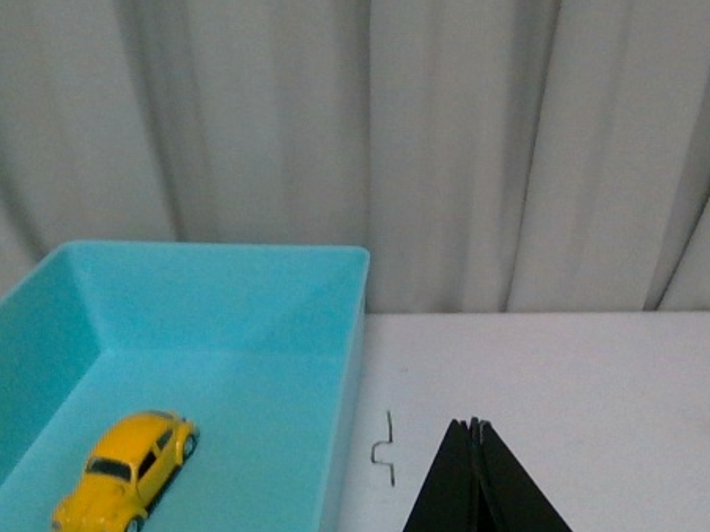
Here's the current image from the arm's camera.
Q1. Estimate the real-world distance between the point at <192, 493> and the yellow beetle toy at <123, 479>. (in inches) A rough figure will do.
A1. approximately 2 inches

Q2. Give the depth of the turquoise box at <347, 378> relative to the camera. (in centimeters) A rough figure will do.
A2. approximately 38 centimeters

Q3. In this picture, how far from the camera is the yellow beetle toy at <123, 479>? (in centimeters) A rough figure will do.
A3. approximately 38 centimeters

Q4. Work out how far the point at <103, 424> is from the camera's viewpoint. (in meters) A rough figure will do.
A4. approximately 0.47 meters

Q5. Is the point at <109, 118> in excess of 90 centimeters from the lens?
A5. no

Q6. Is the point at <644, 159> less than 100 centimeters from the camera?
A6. yes

